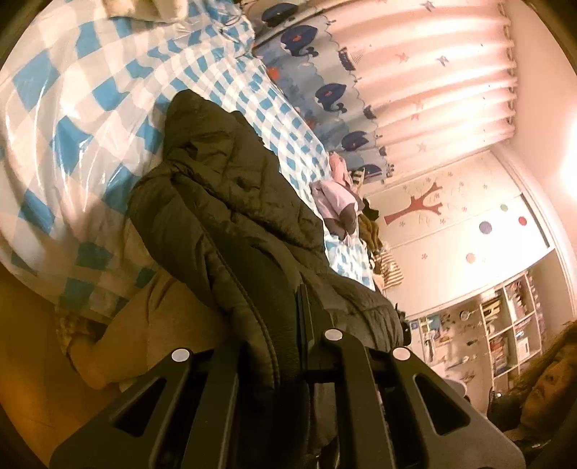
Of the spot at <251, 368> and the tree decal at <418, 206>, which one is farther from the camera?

the tree decal at <418, 206>

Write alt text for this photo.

A fisheye view of a gripper holding a dark quilted jacket beside a bed with a blue and white checked cover.

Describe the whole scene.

A black gripper is at a dark padded jacket draped over the edge of a bed with a blue and white checked cover. Behind the bed are pale pink curtains with a blue section decorated with fish, and more clothes lie further along the bed. In the background are a pale surface with a reddish tree branch design and shelves filled with small items.

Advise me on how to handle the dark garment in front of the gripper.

Grip it gently by a thick fold of fabric and lift slowly so the padded material doesn't snag or tear.

